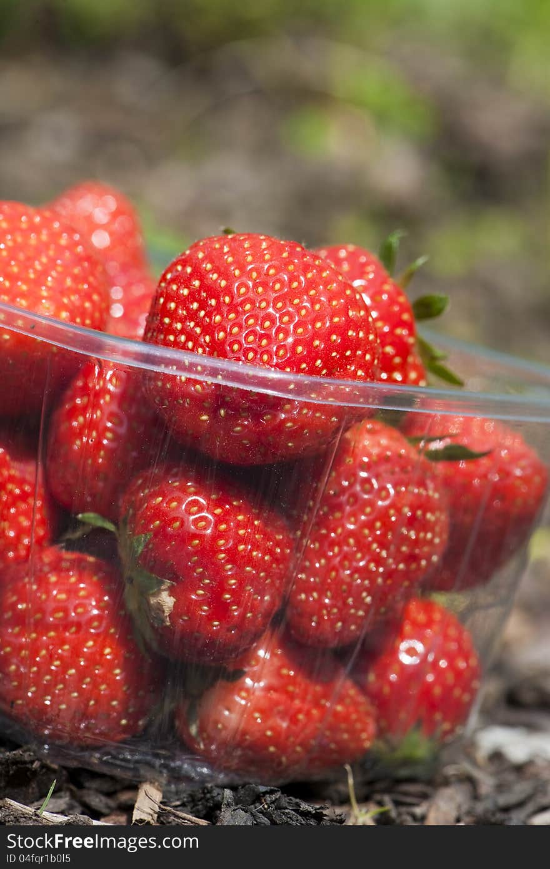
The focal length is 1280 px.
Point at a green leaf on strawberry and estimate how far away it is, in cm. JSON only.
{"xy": [452, 452], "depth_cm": 22.4}
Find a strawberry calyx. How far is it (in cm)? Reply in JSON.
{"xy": [419, 308], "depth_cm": 24.5}
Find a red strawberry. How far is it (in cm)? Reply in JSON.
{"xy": [261, 333], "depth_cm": 20.5}
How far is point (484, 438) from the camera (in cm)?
22.9
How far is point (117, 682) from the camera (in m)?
0.218
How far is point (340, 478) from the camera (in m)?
0.216
